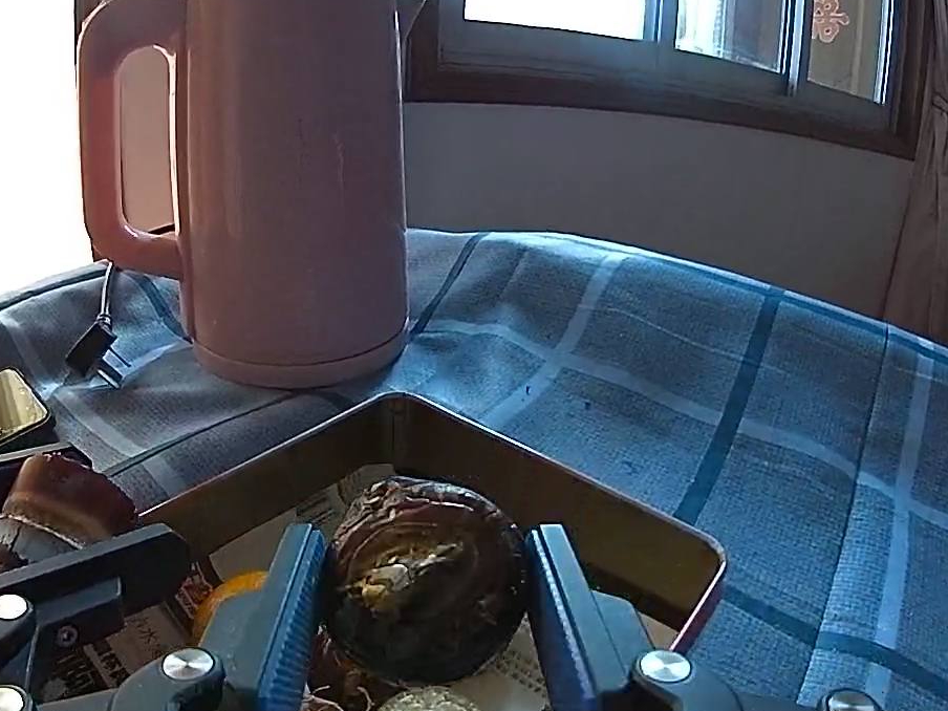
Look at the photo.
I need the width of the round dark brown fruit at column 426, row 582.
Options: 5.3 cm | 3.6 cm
3.6 cm
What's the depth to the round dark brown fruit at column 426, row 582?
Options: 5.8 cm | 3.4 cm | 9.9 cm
9.9 cm
